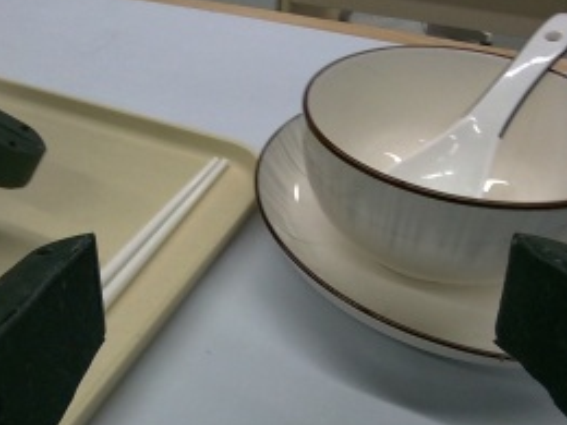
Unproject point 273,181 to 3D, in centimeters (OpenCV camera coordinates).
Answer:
(-0.5, -1.4, 21.3)

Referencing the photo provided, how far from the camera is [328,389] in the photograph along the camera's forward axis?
162mm

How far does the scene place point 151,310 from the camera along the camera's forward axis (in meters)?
0.181

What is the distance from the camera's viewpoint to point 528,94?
0.198 metres

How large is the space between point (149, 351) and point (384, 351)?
0.286 feet

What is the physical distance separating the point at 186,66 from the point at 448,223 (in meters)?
0.289

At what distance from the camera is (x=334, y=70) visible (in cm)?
19.7

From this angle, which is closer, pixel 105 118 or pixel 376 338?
pixel 376 338

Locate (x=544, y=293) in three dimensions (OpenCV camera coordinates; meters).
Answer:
(0.047, 0.015, 0.087)

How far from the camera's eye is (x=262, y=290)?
0.644 feet

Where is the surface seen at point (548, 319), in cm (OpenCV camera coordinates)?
(4.7, 1.9, 8.6)

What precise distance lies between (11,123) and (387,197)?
5.80 inches

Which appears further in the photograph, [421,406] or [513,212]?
[421,406]

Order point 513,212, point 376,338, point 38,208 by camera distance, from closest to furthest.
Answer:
point 513,212
point 376,338
point 38,208

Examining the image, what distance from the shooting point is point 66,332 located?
0.252ft

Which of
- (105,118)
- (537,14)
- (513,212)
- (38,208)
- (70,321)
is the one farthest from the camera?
(537,14)

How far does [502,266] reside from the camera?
0.491 ft

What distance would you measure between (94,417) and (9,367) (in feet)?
0.338

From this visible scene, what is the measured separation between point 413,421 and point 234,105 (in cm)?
23.1

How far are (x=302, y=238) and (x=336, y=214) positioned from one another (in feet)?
0.122

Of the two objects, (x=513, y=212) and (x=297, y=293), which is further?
(x=297, y=293)

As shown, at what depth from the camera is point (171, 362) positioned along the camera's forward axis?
16.7 cm

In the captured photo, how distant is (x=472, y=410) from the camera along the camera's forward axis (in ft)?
0.522
